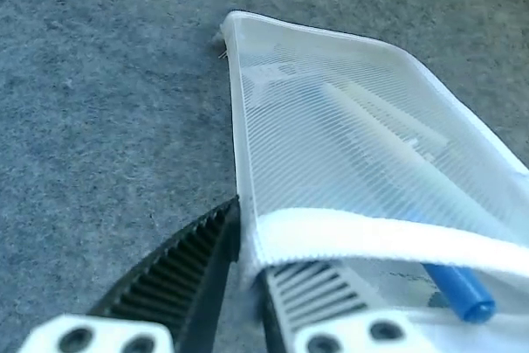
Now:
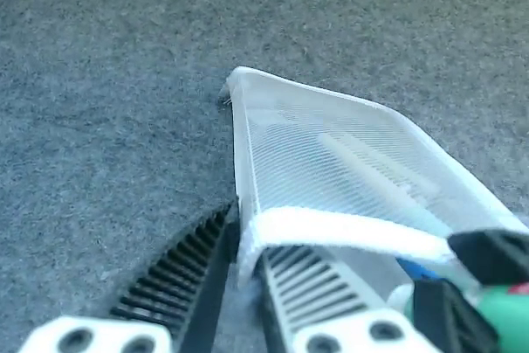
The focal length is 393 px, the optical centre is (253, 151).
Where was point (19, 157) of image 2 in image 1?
[97, 101]
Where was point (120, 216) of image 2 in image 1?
[181, 196]
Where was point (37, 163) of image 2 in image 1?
[114, 114]
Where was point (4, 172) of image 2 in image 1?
[78, 112]
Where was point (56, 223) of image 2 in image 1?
[115, 182]
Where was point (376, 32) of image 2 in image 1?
[499, 89]
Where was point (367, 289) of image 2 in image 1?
on the gripper
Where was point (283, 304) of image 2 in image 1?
on the gripper
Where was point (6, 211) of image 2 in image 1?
[68, 152]
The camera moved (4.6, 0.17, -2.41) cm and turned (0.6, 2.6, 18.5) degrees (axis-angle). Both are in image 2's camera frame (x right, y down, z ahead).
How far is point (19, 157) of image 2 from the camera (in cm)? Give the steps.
In image 1: (97, 101)
Lens distortion: small
Corrected for the turn = (97, 101) rotated by (-0.6, -2.6, -18.5) degrees = (69, 160)
Disparity in x = 69 - 19 = 50 px
Pixels from centre = 69 - 253 = -184 px
Depth = (focal length · move right - pixels from centre · move ahead) / disparity = (393 · 4.6 - (-184) · (-2.41)) / 50 = (1807.8 - 443.44) / 50 = 1364.36 / 50 = 27.3 cm
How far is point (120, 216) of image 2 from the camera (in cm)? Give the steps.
In image 1: (181, 196)
Lens distortion: small
Corrected for the turn = (181, 196) rotated by (-0.6, -2.6, -18.5) degrees = (182, 224)
Disparity in x = 182 - 120 = 62 px
Pixels from centre = 182 - 253 = -71 px
Depth = (focal length · move right - pixels from centre · move ahead) / disparity = (393 · 4.6 - (-71) · (-2.41)) / 62 = (1807.8 - 171.11) / 62 = 1636.69 / 62 = 26.4 cm
